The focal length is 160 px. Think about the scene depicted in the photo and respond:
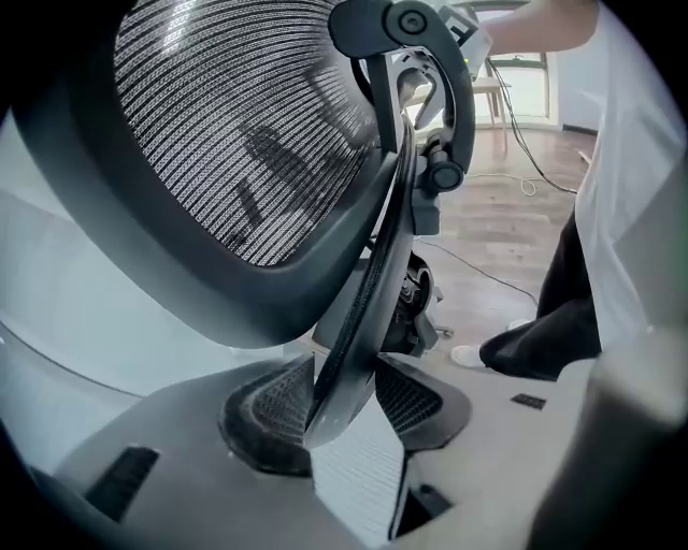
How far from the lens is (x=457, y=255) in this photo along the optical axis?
1053 mm

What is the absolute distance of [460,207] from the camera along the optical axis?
46.66 inches

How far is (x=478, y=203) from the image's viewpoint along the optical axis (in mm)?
1104

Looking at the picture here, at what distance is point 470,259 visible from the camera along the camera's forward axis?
3.240 ft

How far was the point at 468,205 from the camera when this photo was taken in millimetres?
1151

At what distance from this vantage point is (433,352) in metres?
0.876

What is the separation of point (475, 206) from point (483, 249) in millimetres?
446

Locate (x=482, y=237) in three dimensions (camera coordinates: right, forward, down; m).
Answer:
(1.036, 0.994, -0.273)

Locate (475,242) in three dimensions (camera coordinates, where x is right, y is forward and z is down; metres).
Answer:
(0.980, 1.011, -0.239)

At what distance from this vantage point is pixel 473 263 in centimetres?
96.5

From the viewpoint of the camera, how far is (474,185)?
118.8 centimetres

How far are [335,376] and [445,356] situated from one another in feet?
3.481

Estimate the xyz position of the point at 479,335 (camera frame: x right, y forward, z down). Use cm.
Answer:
(80.9, 77.1, 37.0)

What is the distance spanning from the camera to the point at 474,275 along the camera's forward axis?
0.933 metres
